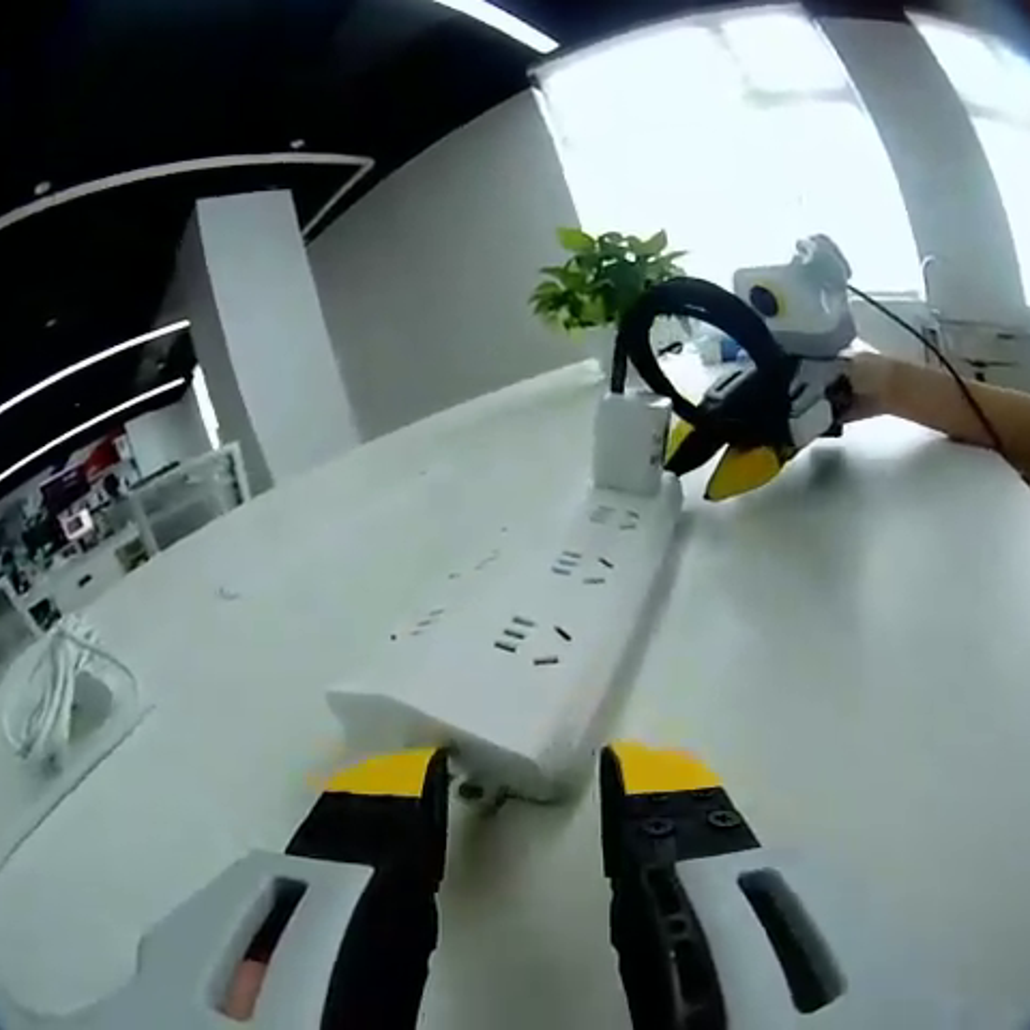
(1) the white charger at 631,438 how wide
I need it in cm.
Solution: 3.5 cm
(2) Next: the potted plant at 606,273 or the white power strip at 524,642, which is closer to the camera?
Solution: the white power strip
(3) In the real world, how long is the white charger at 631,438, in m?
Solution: 0.051 m
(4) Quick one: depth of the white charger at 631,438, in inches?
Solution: 8.6 in
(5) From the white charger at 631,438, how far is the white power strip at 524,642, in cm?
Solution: 12.7 cm
